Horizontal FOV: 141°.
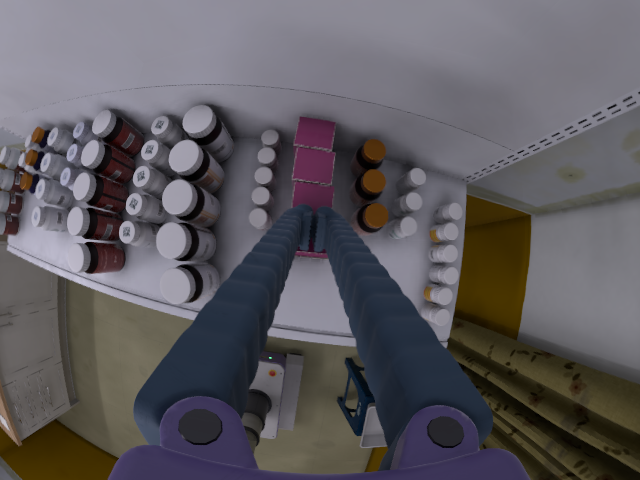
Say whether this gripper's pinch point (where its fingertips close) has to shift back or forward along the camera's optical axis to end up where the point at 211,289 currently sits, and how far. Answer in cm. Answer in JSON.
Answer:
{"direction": "forward", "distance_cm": 7.4}

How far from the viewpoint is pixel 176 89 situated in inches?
11.04

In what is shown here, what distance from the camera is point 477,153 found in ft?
1.126

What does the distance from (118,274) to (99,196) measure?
16.2 cm

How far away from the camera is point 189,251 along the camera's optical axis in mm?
326

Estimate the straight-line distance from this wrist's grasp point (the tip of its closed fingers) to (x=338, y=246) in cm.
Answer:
10.8

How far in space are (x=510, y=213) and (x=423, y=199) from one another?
549mm

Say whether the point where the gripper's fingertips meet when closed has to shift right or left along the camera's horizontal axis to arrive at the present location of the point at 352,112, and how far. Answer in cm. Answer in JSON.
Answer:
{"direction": "right", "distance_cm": 5.1}

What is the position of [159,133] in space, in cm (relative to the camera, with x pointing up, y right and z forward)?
(17.2, -25.9, 34.1)

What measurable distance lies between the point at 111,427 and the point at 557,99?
3080mm

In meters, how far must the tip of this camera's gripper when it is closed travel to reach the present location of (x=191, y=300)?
0.199

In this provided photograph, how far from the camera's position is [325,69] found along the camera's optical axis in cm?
23.5

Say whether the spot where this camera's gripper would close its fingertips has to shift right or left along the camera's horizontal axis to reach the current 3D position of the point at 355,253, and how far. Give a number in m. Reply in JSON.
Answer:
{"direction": "right", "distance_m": 0.032}

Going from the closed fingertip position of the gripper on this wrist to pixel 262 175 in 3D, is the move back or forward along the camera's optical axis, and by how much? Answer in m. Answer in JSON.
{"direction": "forward", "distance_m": 0.078}

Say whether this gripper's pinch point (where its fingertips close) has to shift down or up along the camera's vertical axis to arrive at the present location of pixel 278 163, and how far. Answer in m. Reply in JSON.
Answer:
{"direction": "up", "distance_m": 0.118}

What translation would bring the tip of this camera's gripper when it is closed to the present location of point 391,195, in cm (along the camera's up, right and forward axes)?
(6.4, 13.5, 14.5)

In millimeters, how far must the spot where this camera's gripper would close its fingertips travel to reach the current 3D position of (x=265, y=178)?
132

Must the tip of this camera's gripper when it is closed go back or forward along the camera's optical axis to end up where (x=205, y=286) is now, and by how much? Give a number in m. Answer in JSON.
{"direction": "forward", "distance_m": 0.042}

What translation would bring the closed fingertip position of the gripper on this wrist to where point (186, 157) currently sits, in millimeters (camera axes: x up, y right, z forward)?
(96, -172, 7)

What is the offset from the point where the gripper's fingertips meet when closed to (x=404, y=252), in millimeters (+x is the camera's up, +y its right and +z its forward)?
(-38, 157, 140)
